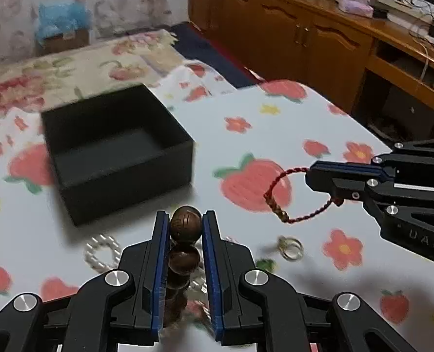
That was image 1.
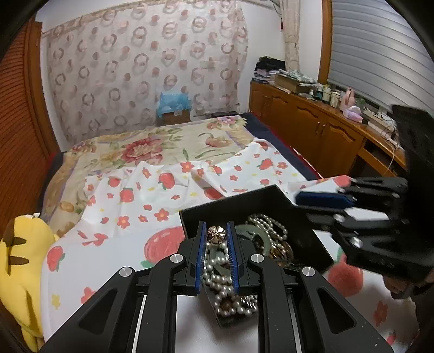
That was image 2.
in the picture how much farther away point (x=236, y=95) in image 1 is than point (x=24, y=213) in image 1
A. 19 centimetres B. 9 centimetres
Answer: A
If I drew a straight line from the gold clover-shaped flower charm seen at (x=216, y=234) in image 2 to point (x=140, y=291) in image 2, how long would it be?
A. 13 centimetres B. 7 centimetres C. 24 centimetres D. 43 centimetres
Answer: B
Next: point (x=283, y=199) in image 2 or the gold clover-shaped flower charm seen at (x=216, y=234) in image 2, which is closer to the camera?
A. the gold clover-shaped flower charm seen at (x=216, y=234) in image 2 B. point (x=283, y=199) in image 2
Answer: A
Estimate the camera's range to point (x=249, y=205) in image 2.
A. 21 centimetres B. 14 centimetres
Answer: A
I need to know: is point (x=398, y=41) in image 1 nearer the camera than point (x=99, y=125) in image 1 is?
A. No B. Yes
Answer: A
